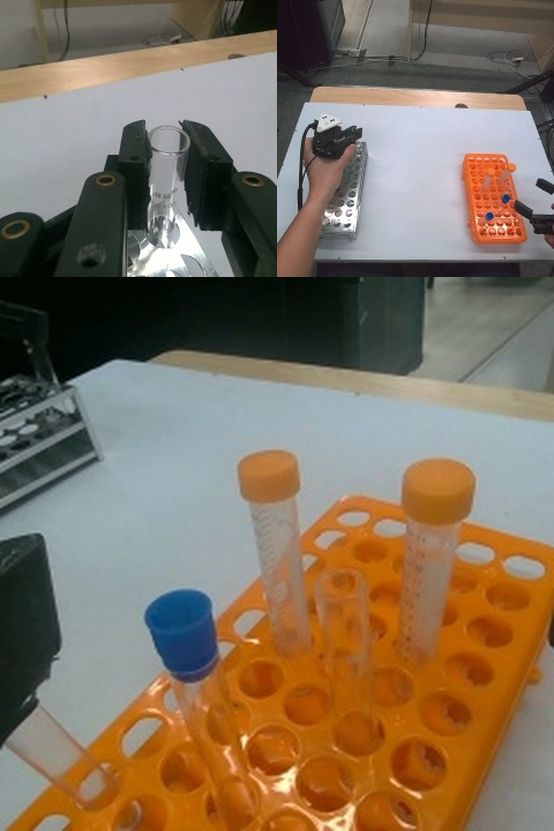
dist the spot at pixel (529, 682) to the blue cap at pixel (190, 677):
16 cm
the spot at pixel (231, 806) depth beyond the blue cap at pixel (190, 677):
4 cm
nearer the camera, the spot at pixel (268, 476) or the spot at pixel (495, 441):
the spot at pixel (268, 476)
